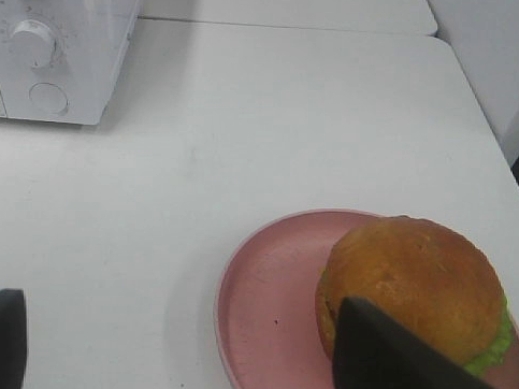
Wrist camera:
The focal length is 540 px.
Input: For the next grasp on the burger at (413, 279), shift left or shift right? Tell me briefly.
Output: The burger at (413, 279) is positioned to the gripper's right.
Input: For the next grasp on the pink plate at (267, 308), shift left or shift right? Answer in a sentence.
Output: The pink plate at (267, 308) is positioned to the gripper's right.
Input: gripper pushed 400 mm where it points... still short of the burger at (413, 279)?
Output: no
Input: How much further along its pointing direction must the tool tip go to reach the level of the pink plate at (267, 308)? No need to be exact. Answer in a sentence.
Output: Ignoring sideways offset, the pink plate at (267, 308) is ahead of the fingertips along the approach axis by 24 cm.
